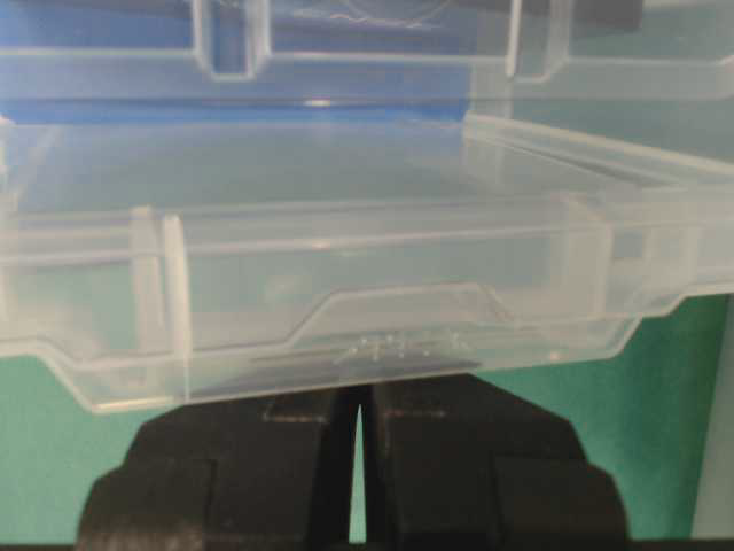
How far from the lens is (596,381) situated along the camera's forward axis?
12.39 inches

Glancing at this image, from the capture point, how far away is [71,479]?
28.2 centimetres

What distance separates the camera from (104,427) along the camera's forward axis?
0.279 metres

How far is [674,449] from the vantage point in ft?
1.091

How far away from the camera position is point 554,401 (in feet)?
1.023

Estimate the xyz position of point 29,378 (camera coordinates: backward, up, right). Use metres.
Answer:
(-0.269, -0.033, -0.120)

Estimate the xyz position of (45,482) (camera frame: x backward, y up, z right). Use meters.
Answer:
(-0.280, -0.074, -0.119)

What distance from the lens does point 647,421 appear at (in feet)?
1.069

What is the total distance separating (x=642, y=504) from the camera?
0.335 m

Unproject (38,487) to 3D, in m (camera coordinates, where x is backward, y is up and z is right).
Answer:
(-0.280, -0.076, -0.122)

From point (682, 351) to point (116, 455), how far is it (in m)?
0.237

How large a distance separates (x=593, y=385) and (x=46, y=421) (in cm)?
21.8

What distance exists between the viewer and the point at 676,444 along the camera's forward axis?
0.332 meters

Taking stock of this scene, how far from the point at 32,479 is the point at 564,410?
213mm

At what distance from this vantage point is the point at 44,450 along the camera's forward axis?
277mm
